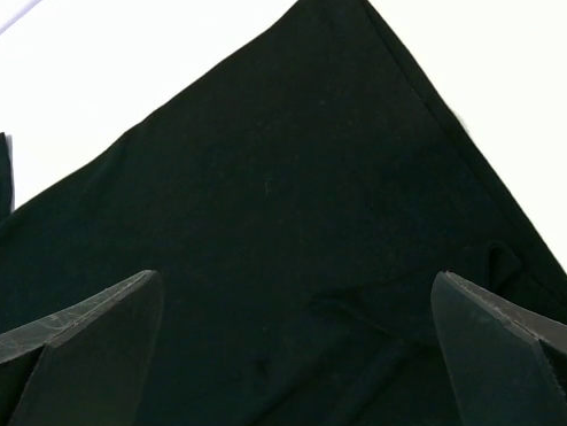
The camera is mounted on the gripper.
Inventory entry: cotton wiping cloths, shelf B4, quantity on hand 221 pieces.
[request] Depth to pixel x=269, y=121, please. No need to be exact. Don't use digits.
[reply] thirty-six centimetres
[request] Find the depth of pixel x=5, y=326. No need to be exact. Don't use digits.
[reply] forty-five centimetres
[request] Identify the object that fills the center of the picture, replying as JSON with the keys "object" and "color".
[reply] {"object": "cloth", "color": "black"}
[request] depth check: pixel x=116, y=154 vs the black cloth at pixel x=255, y=173, which is farther
[reply] pixel x=116, y=154
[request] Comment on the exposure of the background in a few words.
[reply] Very bright, nearly washed out
[request] How far from the camera would you say pixel x=379, y=74 is? No need to be exact. Don't use digits.
[reply] thirty-three centimetres
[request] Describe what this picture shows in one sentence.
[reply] A dark, slightly wrinkled piece of fabric lies on a white surface, with two gripper fingers reaching in from the lower left and lower right.
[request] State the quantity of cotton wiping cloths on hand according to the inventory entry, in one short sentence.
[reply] There are 221 pieces on hand.
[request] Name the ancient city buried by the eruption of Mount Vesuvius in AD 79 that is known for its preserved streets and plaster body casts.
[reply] Pompeii
